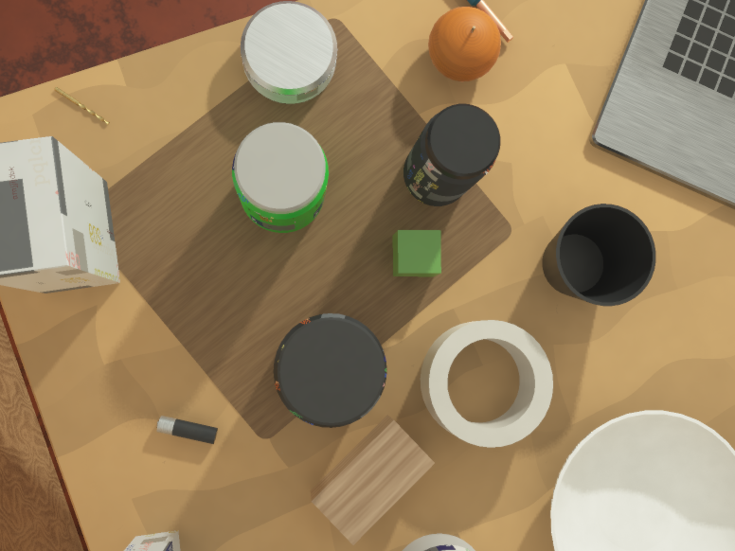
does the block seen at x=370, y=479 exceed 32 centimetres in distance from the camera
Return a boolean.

True

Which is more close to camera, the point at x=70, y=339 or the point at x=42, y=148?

The point at x=42, y=148

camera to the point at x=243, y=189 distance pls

61.2 centimetres

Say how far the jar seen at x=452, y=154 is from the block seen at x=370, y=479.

27.4 centimetres

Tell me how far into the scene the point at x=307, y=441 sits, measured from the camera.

70.7 centimetres

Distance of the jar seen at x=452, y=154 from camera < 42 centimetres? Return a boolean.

False

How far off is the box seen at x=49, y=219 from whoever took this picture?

54.5 centimetres

